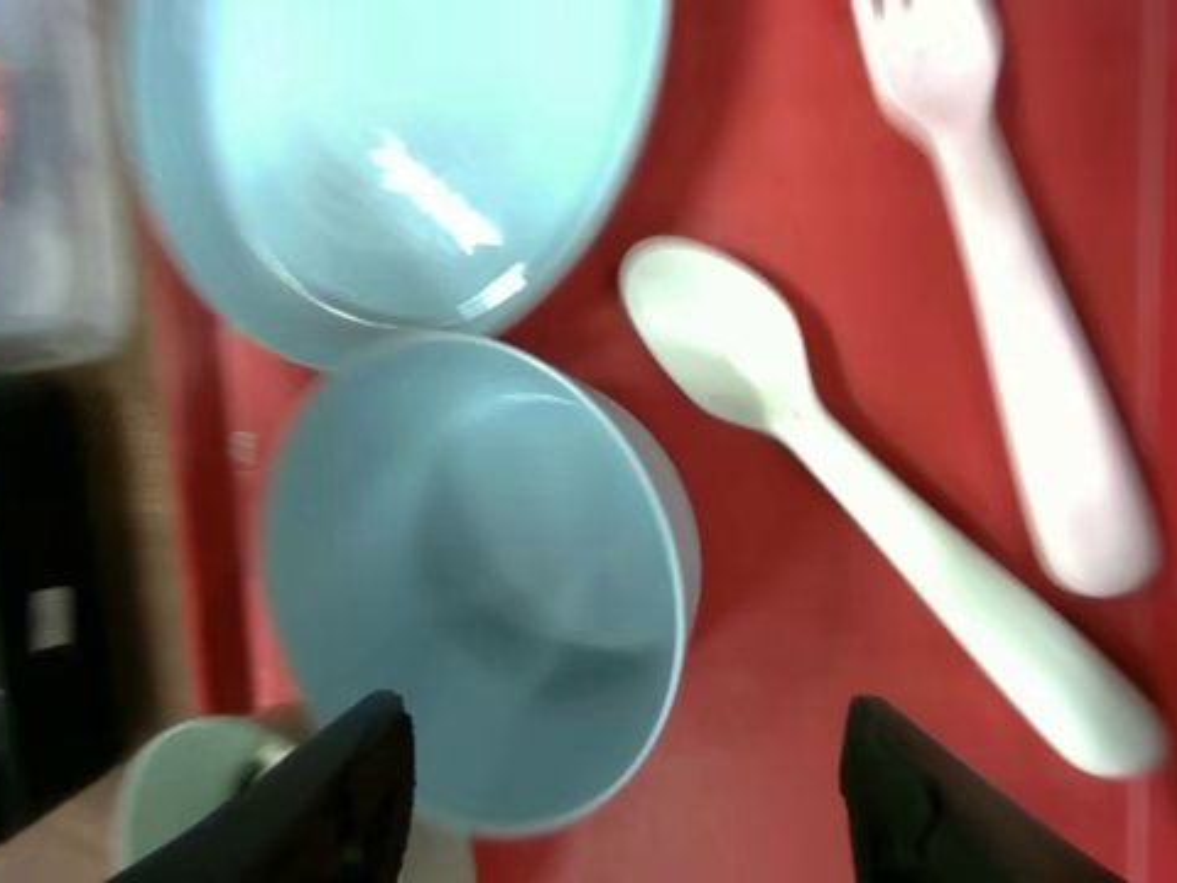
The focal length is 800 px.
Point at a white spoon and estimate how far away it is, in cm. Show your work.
Location: (712, 317)
Opposite edges: (635, 247), (1154, 765)
Size in pixels = √((1154 − 635)² + (765 − 247)²) = 733 px
Real size ≈ 16.0 cm
Distance = focal length × real size / size in pixels = 800 × 16.0 / 733 = 17.5 cm
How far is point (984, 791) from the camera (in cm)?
6.9
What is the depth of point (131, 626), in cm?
31.4
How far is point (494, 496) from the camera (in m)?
0.228
